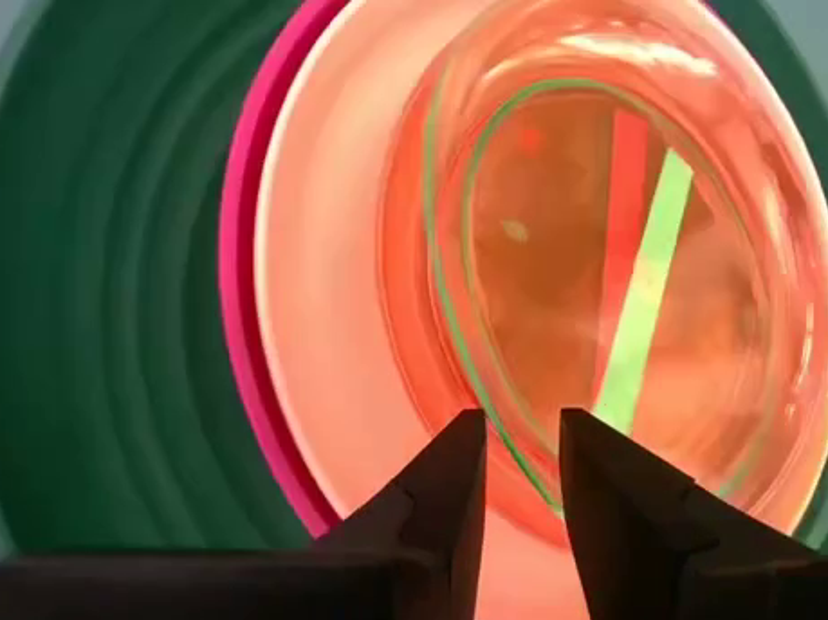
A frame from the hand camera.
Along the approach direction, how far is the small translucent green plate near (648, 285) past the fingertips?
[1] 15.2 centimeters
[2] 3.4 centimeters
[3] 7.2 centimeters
3
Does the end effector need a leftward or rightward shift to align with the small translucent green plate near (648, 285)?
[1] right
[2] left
1
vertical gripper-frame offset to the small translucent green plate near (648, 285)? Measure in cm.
up 0.8 centimeters
